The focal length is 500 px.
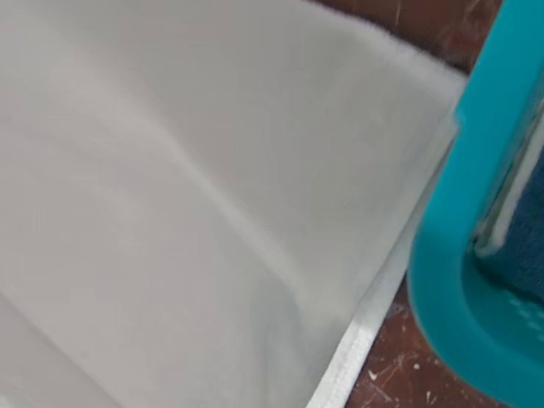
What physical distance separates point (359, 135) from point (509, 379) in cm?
13.6

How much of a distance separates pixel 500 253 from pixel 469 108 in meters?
0.097

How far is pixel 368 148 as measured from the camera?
24.9cm

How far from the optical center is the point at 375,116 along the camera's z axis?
9.87 inches

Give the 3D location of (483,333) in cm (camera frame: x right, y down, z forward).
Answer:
(5.8, 3.5, 14.3)

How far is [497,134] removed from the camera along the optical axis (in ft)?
0.483

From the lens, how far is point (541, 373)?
5.49 inches

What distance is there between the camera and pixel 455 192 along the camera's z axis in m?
0.147

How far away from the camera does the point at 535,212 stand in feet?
0.732

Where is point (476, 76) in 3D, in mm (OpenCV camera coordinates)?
(56, -32, 150)

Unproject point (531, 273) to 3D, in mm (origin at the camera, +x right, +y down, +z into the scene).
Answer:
(109, 29, 223)

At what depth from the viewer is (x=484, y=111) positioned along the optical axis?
0.148 metres

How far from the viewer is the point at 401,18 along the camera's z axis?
0.853 ft

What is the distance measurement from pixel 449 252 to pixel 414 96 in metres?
0.120

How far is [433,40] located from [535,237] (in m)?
0.099

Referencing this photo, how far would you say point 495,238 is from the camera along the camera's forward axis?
0.223 m
